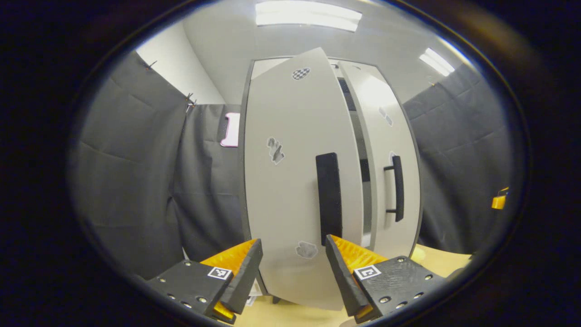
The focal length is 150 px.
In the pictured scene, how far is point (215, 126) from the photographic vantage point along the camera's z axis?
3.292 feet

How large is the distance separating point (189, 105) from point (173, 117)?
0.910 ft

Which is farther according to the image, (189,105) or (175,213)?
(189,105)

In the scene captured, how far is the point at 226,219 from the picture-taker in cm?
77.8

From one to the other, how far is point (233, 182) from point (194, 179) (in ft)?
0.919

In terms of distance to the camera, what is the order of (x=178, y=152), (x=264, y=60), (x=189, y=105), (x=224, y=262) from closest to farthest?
(x=224, y=262)
(x=264, y=60)
(x=178, y=152)
(x=189, y=105)

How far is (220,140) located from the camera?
3.221ft

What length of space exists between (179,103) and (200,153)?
0.566m

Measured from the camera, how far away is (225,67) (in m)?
1.753

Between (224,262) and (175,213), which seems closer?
(224,262)

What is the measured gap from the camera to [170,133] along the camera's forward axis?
74.8cm

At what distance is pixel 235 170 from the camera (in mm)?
926

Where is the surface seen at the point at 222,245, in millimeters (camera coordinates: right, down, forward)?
(-438, 595, 711)

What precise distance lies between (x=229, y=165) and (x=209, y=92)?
1994 mm

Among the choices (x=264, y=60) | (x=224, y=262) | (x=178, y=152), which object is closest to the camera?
(x=224, y=262)

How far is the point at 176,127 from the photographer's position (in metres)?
0.815

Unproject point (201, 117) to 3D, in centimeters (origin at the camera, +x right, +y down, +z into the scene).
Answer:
(-73.3, -43.1, 98.0)

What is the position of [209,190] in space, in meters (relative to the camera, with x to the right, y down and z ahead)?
(-0.522, 0.198, 0.812)

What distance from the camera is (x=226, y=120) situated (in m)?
1.059

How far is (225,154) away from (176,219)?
629 millimetres

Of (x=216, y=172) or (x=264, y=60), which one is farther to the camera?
(x=216, y=172)

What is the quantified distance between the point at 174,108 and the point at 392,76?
238.4 cm

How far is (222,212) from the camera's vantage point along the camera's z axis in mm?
787
